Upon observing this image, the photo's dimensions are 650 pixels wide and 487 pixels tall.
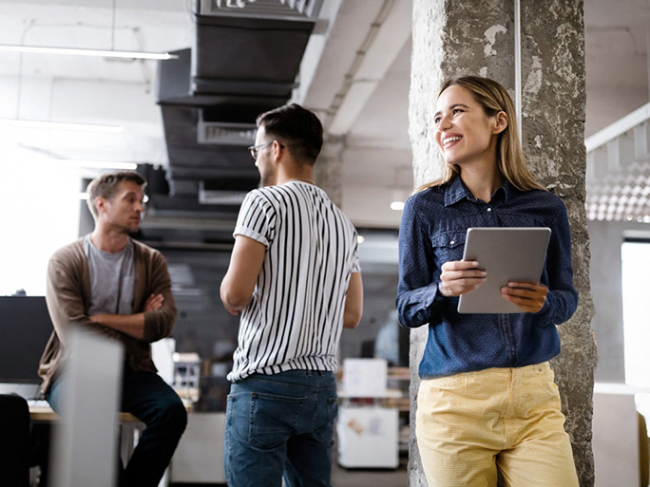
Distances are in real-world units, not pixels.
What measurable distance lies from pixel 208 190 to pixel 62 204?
262cm

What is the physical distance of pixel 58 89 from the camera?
841cm

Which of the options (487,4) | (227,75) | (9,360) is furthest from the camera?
(227,75)

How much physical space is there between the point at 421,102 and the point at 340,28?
292 cm

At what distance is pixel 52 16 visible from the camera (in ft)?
21.1

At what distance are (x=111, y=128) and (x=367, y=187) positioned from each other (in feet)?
15.8

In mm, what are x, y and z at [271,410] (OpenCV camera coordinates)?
(-136, 421, 2036)

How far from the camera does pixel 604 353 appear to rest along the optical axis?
609 cm

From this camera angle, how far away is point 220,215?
10552 millimetres

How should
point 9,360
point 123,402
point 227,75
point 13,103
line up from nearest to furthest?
point 123,402, point 9,360, point 227,75, point 13,103

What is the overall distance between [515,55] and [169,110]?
4.24 meters

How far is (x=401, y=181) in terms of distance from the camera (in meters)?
11.0

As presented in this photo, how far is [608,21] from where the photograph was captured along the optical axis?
5.87 meters

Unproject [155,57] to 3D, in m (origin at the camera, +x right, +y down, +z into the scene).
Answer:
(-1.10, -1.21, 5.17)

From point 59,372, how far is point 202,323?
793 cm

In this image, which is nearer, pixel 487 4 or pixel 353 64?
pixel 487 4

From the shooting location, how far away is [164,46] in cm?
722

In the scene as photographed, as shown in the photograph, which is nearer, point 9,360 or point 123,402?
point 123,402

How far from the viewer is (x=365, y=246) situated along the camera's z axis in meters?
11.2

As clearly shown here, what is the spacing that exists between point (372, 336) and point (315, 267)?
28.6 feet

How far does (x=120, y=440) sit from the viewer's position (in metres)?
3.33

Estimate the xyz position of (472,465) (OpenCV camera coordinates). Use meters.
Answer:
(0.32, 0.49, 1.79)

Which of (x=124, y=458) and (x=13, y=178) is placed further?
(x=13, y=178)
